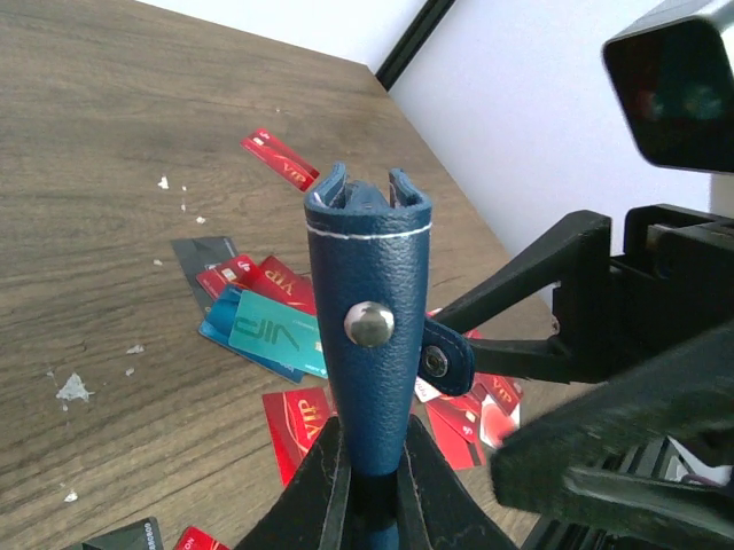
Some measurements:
Is the camera closer to pixel 344,362 than to pixel 28,206? (Y/N)
Y

Is the camera closer to pixel 399,336 than to pixel 703,125? (Y/N)
Y

Is the camera closer to pixel 32,166 than to pixel 319,28? (Y/N)
Y

Find the depth of pixel 358,482.
75 mm

If I drew a straight line from pixel 399,336 to pixel 344,362, how long would it be?
9 mm

